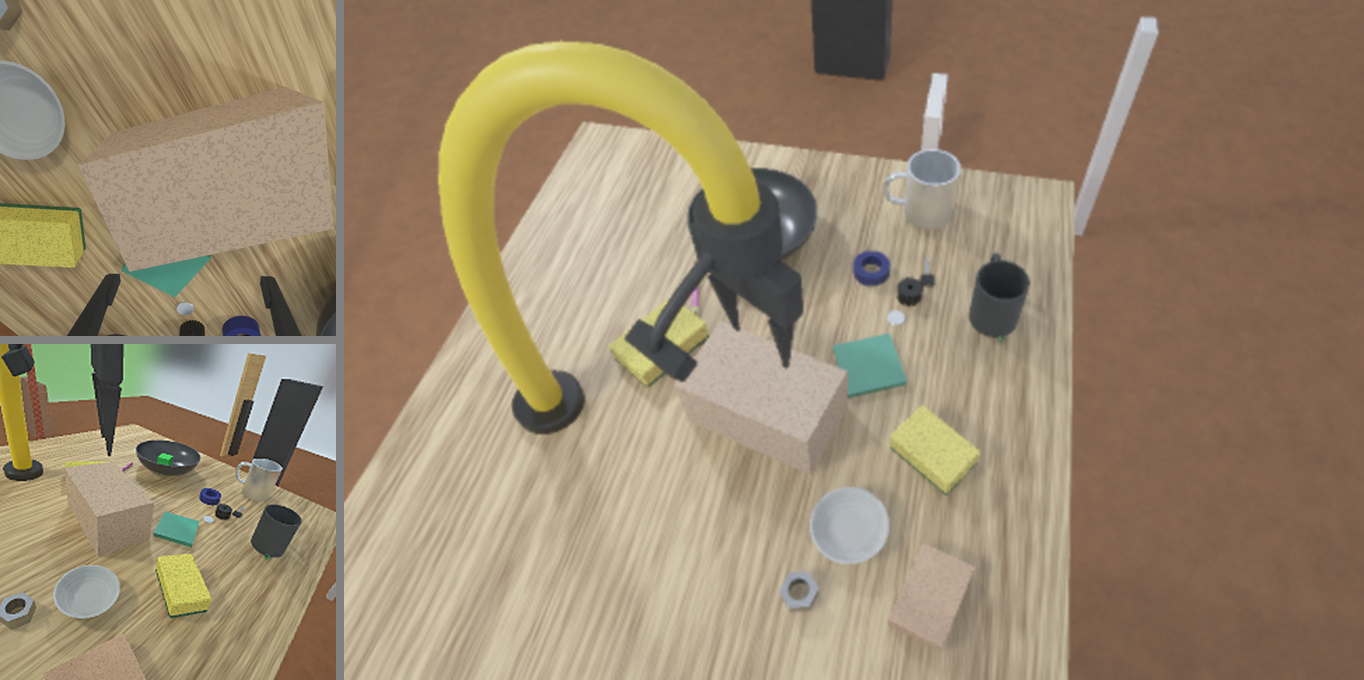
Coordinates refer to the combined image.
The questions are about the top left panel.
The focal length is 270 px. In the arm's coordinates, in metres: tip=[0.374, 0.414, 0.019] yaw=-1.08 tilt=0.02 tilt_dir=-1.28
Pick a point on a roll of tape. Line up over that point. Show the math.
Roll of tape: pixel (241, 326)
Where the gripper would land: (193, 196)
Gap right in the image ≈ 0.065 m
Gap up in the image ≈ -0.252 m
Image right, in the arm's axes = (cos(yaw), sin(yaw)) = (cos(-1.08), sin(-1.08)) = (0.471, -0.882)
Image up, in the arm's axes = (-sin(yaw), cos(yaw)) = (0.882, 0.471)
Move = gap right * image right + gap up * image up = 0.065 * (0.471, -0.882) + (-0.252) * (0.882, 0.471) = (-0.192, -0.176) m
New position = tip + move = (0.374, 0.414) + (-0.192, -0.176) = (0.182, 0.238) m
Distance to move = sqrt((-0.192)^2 + (-0.176)^2) = 0.260 m
Already lined up (within 0.02 m)? 0.260 >= 0.02, so no
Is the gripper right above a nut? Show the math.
Nut: pixel (0, 14)
Where the gripper would land: (193, 196)
Gap right in the image ≈ -0.161 m
Gap up in the image ≈ 0.131 m
Image right, in the arm's axes = (cos(yaw), sin(yaw)) = (cos(-1.08), sin(-1.08)) = (0.471, -0.882)
Image up, in the arm's axes = (-sin(yaw), cos(yaw)) = (0.882, 0.471)
Move = gap right * image right + gap up * image up = -0.161 * (0.471, -0.882) + 0.131 * (0.882, 0.471) = (0.040, 0.204) m
New position = tip + move = (0.374, 0.414) + (0.040, 0.204) = (0.414, 0.618) m
Distance to move = sqrt(0.040^2 + 0.204^2) = 0.208 m
Lined up (within 0.02 m)? 0.208 >= 0.02, so no
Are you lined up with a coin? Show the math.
Coin: pixel (184, 308)
Where the gripper would land: (193, 196)
Gap right in the image ≈ -0.015 m
Gap up in the image ≈ -0.234 m
Image right, in the arm's axes = (cos(yaw), sin(yaw)) = (cos(-1.08), sin(-1.08)) = (0.471, -0.882)
Image up, in the arm's axes = (-sin(yaw), cos(yaw)) = (0.882, 0.471)
Move = gap right * image right + gap up * image up = -0.015 * (0.471, -0.882) + (-0.234) * (0.882, 0.471) = (-0.213, -0.097) m
New position = tip + move = (0.374, 0.414) + (-0.213, -0.097) = (0.161, 0.317) m
Distance to move = sqrt((-0.213)^2 + (-0.097)^2) = 0.234 m
Lined up (within 0.02 m)? 0.234 >= 0.02, so no
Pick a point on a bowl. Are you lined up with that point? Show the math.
Bowl: pixel (18, 110)
Where the gripper would land: (193, 196)
Gap right in the image ≈ -0.179 m
Gap up in the image ≈ 0.048 m
Image right, in the arm's axes = (cos(yaw), sin(yaw)) = (cos(-1.08), sin(-1.08)) = (0.471, -0.882)
Image up, in the arm's axes = (-sin(yaw), cos(yaw)) = (0.882, 0.471)
Move = gap right * image right + gap up * image up = -0.179 * (0.471, -0.882) + 0.048 * (0.882, 0.471) = (-0.042, 0.180) m
New position = tip + move = (0.374, 0.414) + (-0.042, 0.180) = (0.332, 0.594) m
Distance to move = sqrt((-0.042)^2 + 0.180^2) = 0.185 m
Lined up (within 0.02 m)? 0.185 >= 0.02, so no
